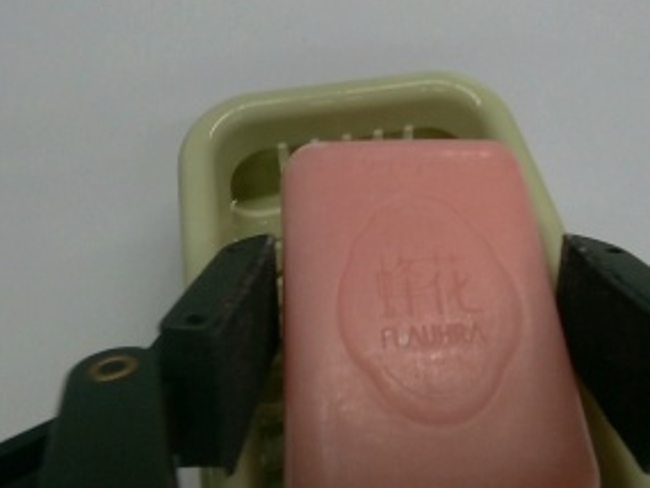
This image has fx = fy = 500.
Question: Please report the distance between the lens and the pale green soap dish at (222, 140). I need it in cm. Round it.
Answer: 12 centimetres

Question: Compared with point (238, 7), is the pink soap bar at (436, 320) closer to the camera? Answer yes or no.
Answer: yes

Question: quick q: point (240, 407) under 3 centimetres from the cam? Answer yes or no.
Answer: no

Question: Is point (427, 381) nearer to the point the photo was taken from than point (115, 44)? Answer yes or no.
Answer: yes

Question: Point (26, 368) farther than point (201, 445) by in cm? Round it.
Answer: 6 centimetres

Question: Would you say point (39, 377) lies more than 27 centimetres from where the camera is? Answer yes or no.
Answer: no

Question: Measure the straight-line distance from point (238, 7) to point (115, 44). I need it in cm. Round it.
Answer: 5 centimetres

